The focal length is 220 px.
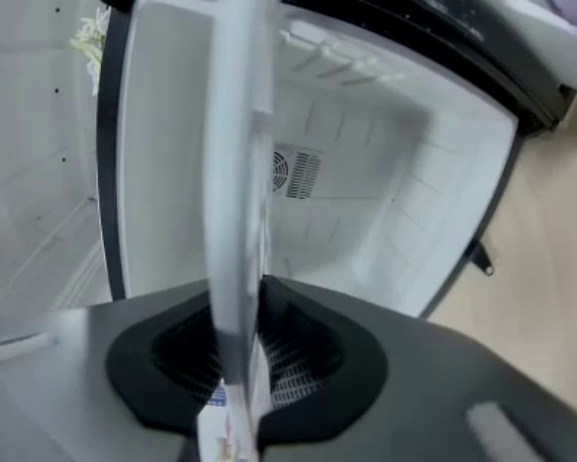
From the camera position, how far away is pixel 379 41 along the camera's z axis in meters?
0.130

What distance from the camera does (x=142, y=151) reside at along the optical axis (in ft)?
0.574

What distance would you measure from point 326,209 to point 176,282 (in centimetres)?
31.4

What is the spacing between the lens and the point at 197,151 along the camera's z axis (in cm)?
34.3

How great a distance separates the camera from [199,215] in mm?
418

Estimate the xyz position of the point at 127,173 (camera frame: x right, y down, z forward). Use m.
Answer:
(-0.143, -0.046, 0.162)

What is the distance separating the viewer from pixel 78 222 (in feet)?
8.437

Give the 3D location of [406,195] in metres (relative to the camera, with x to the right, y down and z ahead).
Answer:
(0.227, -0.060, 0.401)

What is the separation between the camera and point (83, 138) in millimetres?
2535

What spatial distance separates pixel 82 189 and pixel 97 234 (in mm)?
1071

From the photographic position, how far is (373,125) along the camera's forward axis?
1.235ft

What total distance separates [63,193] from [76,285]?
162.9 cm

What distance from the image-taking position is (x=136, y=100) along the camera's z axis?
13.4cm

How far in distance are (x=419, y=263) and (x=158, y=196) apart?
41.6cm

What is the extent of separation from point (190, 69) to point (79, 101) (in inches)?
157.38

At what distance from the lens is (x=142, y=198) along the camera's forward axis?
0.671ft

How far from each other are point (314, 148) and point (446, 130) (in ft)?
0.758

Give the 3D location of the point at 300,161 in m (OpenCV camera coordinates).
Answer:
(0.023, -0.126, 0.391)

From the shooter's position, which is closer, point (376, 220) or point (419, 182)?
point (419, 182)

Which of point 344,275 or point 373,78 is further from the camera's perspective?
point 344,275

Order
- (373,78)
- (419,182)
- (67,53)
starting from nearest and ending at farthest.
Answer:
(373,78) < (419,182) < (67,53)

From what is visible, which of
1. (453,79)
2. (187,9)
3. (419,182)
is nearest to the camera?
(187,9)

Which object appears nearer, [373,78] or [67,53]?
[373,78]
